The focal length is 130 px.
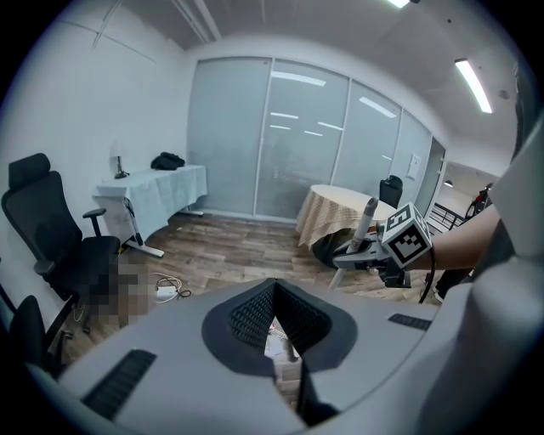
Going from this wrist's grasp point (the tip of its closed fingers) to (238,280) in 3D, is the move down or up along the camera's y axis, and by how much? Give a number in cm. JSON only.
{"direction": "down", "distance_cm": 50.6}

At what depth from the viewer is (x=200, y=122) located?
4.564 ft

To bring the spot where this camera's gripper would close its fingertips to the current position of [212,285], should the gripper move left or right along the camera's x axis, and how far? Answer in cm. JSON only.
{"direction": "left", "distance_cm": 51.4}

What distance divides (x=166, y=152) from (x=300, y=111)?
5.904ft

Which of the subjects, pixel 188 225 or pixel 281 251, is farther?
pixel 188 225

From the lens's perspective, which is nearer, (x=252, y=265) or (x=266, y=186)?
(x=252, y=265)

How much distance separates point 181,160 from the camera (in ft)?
4.61

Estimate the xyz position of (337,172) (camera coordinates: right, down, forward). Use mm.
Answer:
(947, -645, 1763)

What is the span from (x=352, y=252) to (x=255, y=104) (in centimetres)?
191.0

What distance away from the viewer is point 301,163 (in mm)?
1702

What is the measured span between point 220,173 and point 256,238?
41.49 inches

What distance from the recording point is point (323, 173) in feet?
5.80

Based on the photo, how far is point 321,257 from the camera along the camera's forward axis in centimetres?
141.3

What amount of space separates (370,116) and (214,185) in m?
2.58

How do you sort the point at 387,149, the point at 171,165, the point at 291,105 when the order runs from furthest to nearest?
the point at 387,149 → the point at 291,105 → the point at 171,165

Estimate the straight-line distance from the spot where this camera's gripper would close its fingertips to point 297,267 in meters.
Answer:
1.27

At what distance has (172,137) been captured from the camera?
131.1 centimetres

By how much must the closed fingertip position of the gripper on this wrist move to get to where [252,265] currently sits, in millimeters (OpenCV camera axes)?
(-219, 432, 1091)

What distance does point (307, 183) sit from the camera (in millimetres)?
1830

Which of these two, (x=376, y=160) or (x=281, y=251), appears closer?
(x=281, y=251)

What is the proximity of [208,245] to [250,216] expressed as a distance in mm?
831

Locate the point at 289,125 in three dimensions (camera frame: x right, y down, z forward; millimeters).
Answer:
(194, -1186, 1474)

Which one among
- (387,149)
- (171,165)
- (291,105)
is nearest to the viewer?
(171,165)

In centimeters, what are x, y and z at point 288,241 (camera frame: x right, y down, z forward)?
(18.2, 33.5, 163.9)

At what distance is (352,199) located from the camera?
112.8cm

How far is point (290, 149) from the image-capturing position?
5.306 feet

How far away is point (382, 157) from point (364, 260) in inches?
93.82
